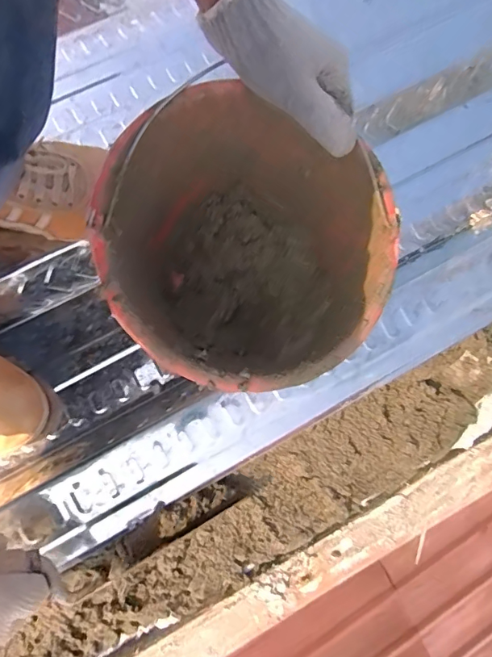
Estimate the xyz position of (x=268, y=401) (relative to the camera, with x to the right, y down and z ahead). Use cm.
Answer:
(2.3, 7.2, 44.8)

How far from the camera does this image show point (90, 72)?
0.58 meters

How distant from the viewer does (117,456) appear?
1.406 ft

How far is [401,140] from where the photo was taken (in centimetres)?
57.4

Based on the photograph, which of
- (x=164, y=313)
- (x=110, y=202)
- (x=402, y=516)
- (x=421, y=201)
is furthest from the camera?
(x=421, y=201)

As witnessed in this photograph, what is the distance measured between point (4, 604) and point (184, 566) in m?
0.17

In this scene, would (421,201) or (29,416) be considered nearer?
(29,416)

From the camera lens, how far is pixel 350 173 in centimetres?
40.5

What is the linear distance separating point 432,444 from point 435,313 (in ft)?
0.46

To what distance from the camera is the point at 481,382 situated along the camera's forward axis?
20.14 inches

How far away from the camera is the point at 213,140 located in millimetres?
425

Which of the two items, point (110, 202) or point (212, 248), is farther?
point (212, 248)

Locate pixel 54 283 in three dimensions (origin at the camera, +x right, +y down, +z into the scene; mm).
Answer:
(-210, -49, 499)

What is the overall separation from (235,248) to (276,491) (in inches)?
10.11

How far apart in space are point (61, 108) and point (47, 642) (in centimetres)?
59.1

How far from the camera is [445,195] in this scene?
0.56 metres

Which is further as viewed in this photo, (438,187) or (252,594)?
(438,187)

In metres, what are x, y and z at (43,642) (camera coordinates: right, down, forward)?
(-0.192, 0.298, 0.431)

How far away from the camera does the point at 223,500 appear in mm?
438

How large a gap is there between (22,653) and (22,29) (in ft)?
1.69

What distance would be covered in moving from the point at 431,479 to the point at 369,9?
0.58 m

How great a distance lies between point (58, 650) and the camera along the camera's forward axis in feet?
1.40

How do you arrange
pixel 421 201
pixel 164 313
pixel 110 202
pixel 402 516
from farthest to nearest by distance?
pixel 421 201 > pixel 402 516 > pixel 164 313 > pixel 110 202
